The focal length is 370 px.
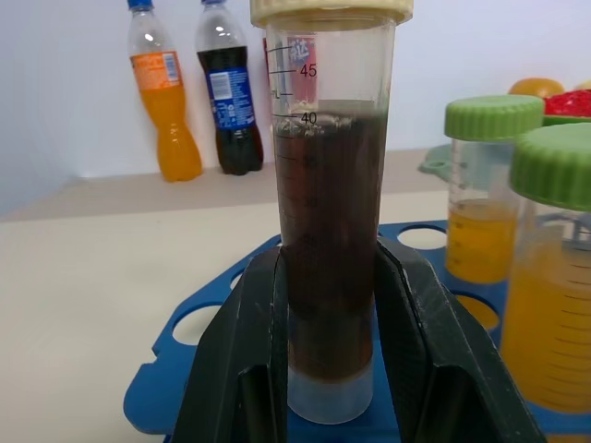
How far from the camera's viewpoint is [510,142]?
0.130 meters

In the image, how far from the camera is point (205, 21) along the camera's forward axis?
0.470 m

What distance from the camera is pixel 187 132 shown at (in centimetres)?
53.9

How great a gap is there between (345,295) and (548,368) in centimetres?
6.2

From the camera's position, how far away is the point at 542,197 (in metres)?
0.082

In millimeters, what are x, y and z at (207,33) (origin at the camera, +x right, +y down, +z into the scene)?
(-114, -245, 472)

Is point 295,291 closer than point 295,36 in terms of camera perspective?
No

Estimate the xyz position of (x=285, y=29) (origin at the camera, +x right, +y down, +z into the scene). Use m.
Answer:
(-0.002, -0.038, 0.071)

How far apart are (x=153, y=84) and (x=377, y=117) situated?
485 millimetres

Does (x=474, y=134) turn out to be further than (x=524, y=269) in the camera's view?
Yes

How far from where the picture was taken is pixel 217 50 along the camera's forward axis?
1.536ft

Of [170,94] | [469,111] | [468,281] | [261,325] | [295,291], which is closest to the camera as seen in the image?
[261,325]

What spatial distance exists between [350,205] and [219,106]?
1.511 ft

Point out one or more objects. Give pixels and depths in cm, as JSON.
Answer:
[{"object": "dark brown tube", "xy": [328, 240], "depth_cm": 8.2}]

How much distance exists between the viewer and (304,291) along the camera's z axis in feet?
0.292

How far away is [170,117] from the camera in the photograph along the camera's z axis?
51.4 cm

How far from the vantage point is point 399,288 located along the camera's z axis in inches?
2.85
